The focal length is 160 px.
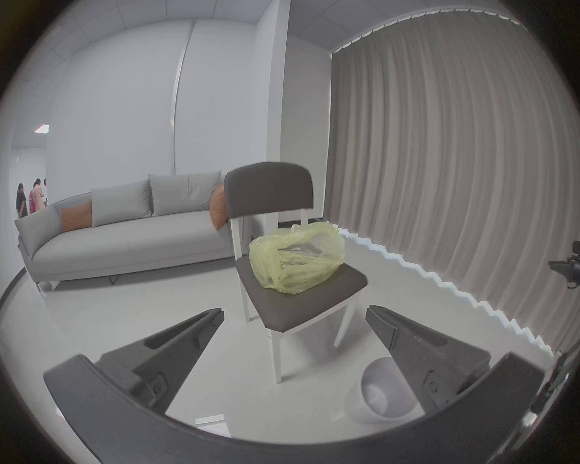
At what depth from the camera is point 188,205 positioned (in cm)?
129.8

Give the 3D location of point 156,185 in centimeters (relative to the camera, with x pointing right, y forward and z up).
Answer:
(-122.9, 112.0, 43.7)

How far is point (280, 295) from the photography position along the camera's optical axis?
1.366ft

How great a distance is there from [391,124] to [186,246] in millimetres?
2218

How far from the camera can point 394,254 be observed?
5.022 feet

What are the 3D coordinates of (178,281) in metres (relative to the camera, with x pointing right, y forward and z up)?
(-0.864, 1.025, -0.377)

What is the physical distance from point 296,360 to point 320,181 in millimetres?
2216

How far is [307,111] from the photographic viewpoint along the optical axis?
1818mm

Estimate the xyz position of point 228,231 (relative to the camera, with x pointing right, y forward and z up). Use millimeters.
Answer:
(-458, 1113, 9)

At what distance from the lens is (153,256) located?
0.890 metres

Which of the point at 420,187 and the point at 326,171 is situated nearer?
the point at 420,187

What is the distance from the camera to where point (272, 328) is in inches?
13.50

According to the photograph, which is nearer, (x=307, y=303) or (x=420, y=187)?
(x=307, y=303)

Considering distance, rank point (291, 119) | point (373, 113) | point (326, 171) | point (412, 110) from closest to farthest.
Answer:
point (412, 110)
point (373, 113)
point (291, 119)
point (326, 171)

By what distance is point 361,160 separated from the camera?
1695 mm

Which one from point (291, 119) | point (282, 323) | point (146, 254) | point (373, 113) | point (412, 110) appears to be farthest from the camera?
point (291, 119)

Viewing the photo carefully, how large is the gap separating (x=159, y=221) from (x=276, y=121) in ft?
4.067

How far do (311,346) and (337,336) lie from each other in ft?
0.468

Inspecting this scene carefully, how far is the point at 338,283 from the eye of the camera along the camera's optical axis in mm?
474

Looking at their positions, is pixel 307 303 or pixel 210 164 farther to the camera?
pixel 210 164

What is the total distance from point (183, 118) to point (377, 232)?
250.9cm

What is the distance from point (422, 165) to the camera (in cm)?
113.2

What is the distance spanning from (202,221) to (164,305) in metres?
0.637
